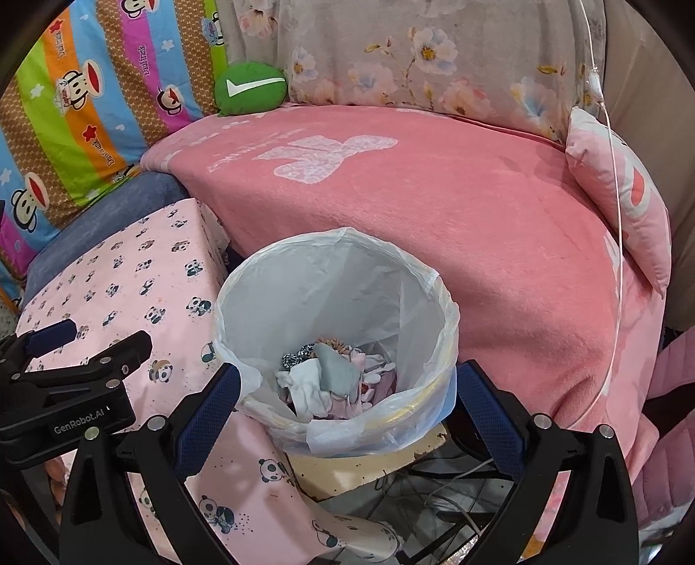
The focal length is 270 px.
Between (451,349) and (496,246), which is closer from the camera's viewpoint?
(451,349)

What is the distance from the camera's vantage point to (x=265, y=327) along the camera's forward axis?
364 millimetres

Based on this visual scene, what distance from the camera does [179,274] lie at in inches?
12.88

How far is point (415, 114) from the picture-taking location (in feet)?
2.253

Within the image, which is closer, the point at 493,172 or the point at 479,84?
the point at 493,172

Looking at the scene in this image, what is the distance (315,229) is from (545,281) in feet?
1.012

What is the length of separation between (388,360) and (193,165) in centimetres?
65.6

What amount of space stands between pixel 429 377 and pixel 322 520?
158 millimetres

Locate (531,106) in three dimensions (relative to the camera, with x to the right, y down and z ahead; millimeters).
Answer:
(529, -539, 501)

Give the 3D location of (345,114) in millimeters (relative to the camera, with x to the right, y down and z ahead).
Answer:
(-12, -579, 736)

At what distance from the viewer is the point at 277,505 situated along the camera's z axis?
0.152 m

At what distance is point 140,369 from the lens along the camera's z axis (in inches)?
8.96

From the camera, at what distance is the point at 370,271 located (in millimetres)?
353

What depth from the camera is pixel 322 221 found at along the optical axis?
361 mm

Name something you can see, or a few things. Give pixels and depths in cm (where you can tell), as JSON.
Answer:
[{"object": "bin", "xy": [336, 343]}, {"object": "pink pillow", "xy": [625, 190]}, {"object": "trash", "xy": [334, 378], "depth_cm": 36.8}, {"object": "white liner", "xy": [347, 278], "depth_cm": 37.5}]

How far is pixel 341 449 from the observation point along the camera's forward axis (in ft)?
0.558

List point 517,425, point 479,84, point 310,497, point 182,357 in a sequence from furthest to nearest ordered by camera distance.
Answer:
point 479,84 > point 310,497 > point 182,357 > point 517,425

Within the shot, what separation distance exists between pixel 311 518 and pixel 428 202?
0.376 m
